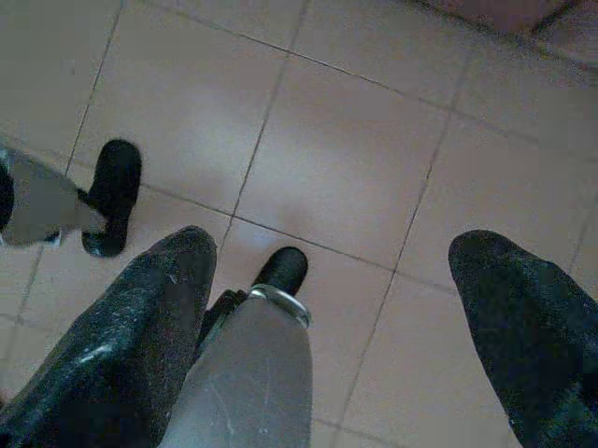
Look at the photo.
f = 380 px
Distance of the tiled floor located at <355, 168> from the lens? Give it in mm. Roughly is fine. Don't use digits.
six hundred fifty millimetres
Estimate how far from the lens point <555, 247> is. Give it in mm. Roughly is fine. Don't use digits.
six hundred fifty-five millimetres
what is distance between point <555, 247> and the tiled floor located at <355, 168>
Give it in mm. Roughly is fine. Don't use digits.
three hundred eighty millimetres
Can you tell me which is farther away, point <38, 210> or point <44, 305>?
point <44, 305>
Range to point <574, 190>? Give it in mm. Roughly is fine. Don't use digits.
six hundred fifty-two millimetres
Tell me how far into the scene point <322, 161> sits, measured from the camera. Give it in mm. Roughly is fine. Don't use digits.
six hundred forty-nine millimetres
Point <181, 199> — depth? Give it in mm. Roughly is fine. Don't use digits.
six hundred fifty-four millimetres
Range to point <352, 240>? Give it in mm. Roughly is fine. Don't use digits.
six hundred sixty-one millimetres
